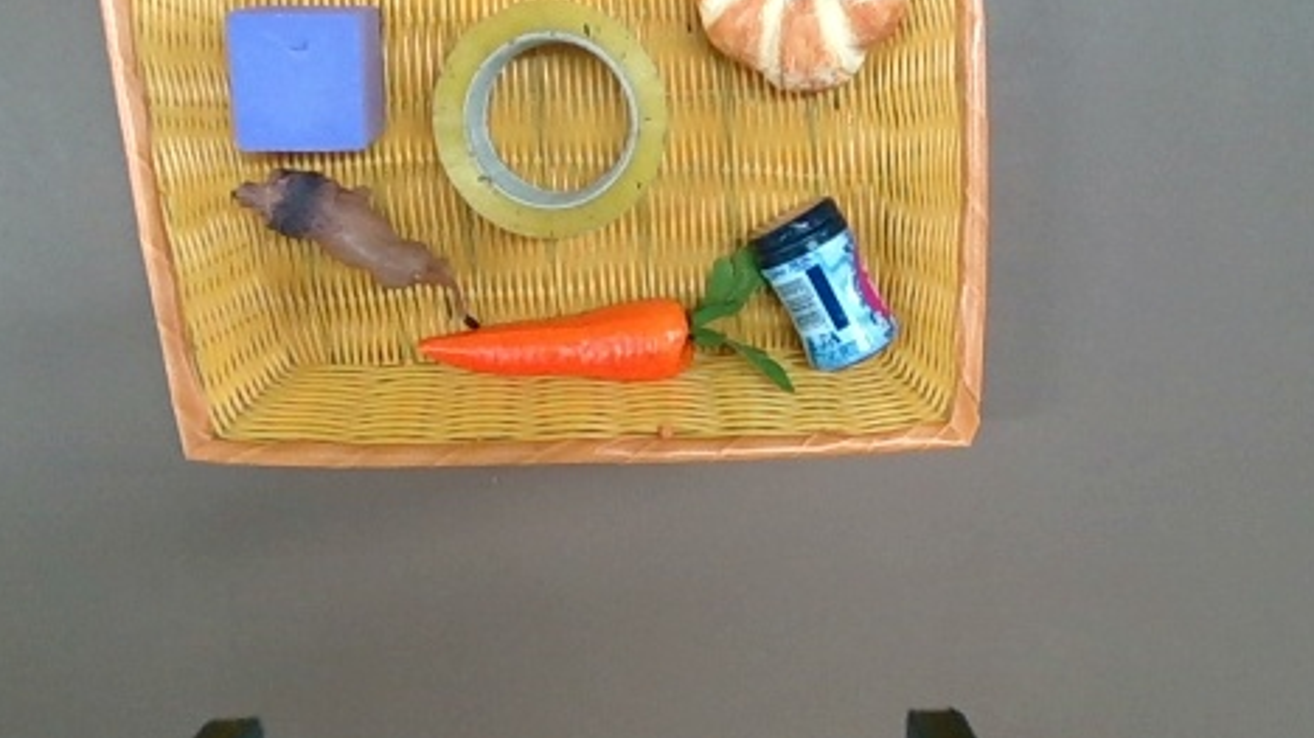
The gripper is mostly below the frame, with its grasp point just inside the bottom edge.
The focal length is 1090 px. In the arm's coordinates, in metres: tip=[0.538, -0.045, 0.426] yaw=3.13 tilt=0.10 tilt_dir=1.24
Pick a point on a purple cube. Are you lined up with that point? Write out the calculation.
Purple cube: pixel (304, 65)
Where the gripper would land: (659, 281)
Error right in the image ≈ -0.158 m
Error up in the image ≈ 0.112 m
Image right, in the arm's axes = (cos(yaw), sin(yaw)) = (cos(3.13), sin(3.13)) = (-1.000, 0.012)
Image up, in the arm's axes = (-sin(yaw), cos(yaw)) = (-0.012, -1.000)
Move = error right * image right + error up * image up = -0.158 * (-1.000, 0.012) + 0.112 * (-0.012, -1.000) = (0.157, -0.114) m
New position = tip + move = (0.538, -0.045) + (0.157, -0.114) = (0.695, -0.159) m
Distance to move = sqrt(0.157^2 + (-0.114)^2) = 0.194 m
Lined up (within 0.02 m)? 0.194 >= 0.02, so no
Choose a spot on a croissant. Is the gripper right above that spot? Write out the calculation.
Croissant: pixel (804, 15)
Where the gripper would land: (659, 281)
Error right in the image ≈ 0.069 m
Error up in the image ≈ 0.133 m
Image right, in the arm's axes = (cos(yaw), sin(yaw)) = (cos(3.13), sin(3.13)) = (-1.000, 0.012)
Image up, in the arm's axes = (-sin(yaw), cos(yaw)) = (-0.012, -1.000)
Move = error right * image right + error up * image up = 0.069 * (-1.000, 0.012) + 0.133 * (-0.012, -1.000) = (-0.071, -0.132) m
New position = tip + move = (0.538, -0.045) + (-0.071, -0.132) = (0.467, -0.177) m
Distance to move = sqrt((-0.071)^2 + (-0.132)^2) = 0.150 m
Lined up (within 0.02 m)? 0.150 >= 0.02, so no
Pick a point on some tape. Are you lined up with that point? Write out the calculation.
Tape: pixel (534, 211)
Where the gripper would land: (659, 281)
Error right in the image ≈ -0.058 m
Error up in the image ≈ 0.042 m
Image right, in the arm's axes = (cos(yaw), sin(yaw)) = (cos(3.13), sin(3.13)) = (-1.000, 0.012)
Image up, in the arm's axes = (-sin(yaw), cos(yaw)) = (-0.012, -1.000)
Move = error right * image right + error up * image up = -0.058 * (-1.000, 0.012) + 0.042 * (-0.012, -1.000) = (0.057, -0.043) m
New position = tip + move = (0.538, -0.045) + (0.057, -0.043) = (0.595, -0.088) m
Distance to move = sqrt(0.057^2 + (-0.043)^2) = 0.071 m
Lined up (within 0.02 m)? 0.071 >= 0.02, so no
